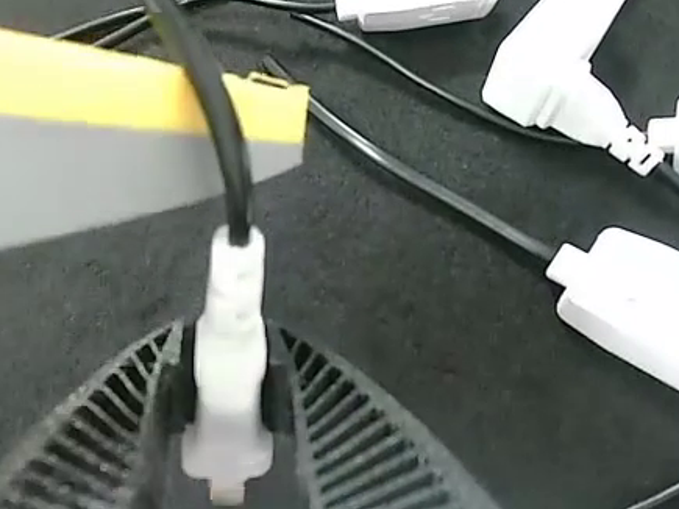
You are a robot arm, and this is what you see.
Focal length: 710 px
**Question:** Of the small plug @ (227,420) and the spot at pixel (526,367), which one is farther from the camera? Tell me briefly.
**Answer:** The spot at pixel (526,367) is further.

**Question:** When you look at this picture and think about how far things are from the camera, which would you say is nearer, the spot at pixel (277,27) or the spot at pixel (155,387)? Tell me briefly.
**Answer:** Going with the spot at pixel (155,387).

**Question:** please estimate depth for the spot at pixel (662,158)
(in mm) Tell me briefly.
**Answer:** 222 millimetres.

